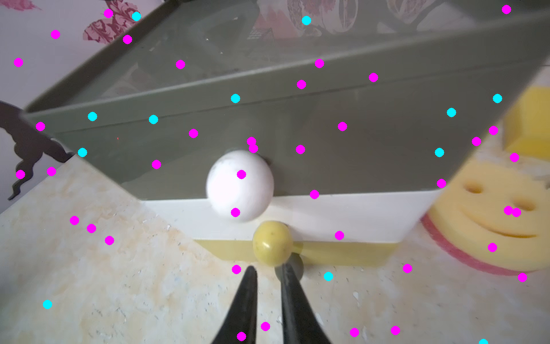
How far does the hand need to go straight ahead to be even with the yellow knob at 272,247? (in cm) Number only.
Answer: 2.8
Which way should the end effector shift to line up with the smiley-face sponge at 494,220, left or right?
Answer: right
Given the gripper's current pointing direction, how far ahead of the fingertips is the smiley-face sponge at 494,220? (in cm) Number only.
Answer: 7.6
